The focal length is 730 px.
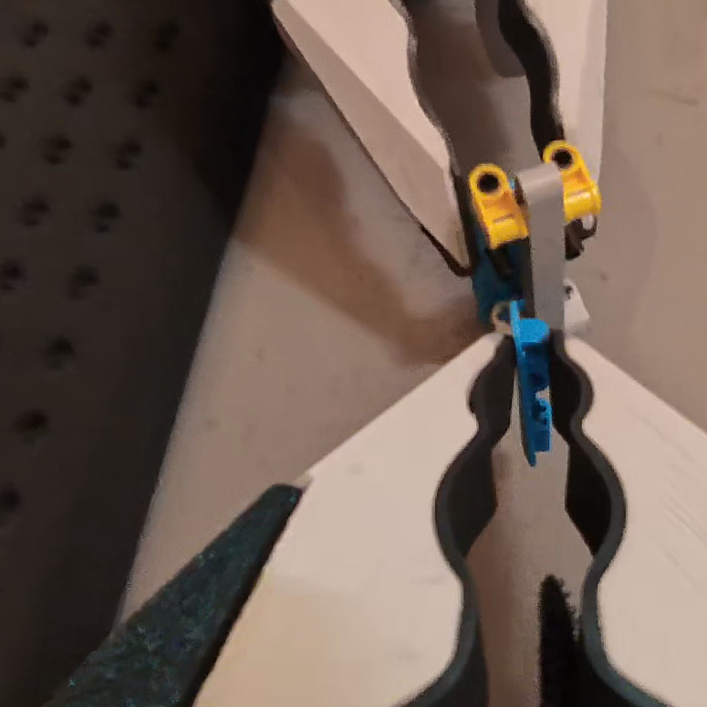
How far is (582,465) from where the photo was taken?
0.319 feet

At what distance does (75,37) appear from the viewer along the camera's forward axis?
276 millimetres

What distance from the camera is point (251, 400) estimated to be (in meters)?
0.228

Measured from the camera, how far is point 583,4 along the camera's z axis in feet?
0.520

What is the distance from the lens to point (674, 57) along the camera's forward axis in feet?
0.721

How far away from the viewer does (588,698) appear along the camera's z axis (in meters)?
0.067

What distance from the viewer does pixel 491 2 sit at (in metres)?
0.196

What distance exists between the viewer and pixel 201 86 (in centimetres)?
25.4
